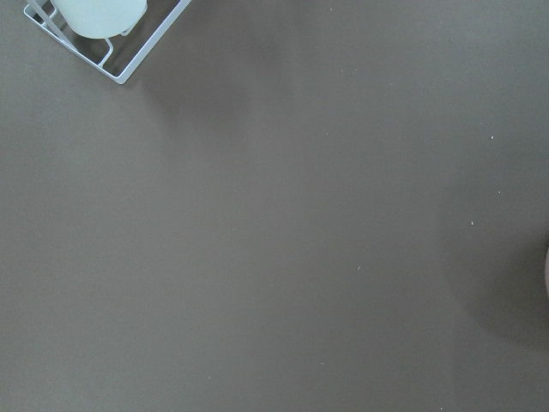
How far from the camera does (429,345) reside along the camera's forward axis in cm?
39.7

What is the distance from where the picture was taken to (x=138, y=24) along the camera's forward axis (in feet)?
1.407

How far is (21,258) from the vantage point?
0.394m

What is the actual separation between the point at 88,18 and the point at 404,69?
31.4 cm

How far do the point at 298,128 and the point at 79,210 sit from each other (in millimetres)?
239

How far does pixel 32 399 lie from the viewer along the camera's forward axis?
376mm

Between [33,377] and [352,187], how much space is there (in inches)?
14.34

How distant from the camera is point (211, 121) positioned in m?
0.420

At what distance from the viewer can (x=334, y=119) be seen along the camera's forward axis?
425 mm

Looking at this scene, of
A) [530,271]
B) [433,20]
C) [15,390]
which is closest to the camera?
[15,390]

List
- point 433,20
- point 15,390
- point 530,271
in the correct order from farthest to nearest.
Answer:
point 433,20 > point 530,271 > point 15,390

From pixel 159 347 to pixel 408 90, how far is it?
37.0 centimetres

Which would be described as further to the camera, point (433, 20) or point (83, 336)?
point (433, 20)

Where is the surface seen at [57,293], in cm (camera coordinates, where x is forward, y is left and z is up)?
(39.0, 21.3, -8.4)

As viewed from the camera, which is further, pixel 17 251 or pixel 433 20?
pixel 433 20

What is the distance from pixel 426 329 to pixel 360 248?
10.3cm

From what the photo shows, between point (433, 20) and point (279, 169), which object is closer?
point (279, 169)

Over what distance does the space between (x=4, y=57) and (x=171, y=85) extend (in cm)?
18.0

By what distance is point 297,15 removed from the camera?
0.440 meters

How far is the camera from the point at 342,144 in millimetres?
422

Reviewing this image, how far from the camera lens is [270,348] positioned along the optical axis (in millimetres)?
391

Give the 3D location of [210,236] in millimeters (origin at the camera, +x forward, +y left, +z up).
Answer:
(404, 65, -28)

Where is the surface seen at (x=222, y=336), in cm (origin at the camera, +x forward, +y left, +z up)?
(39.1, 5.1, -12.6)
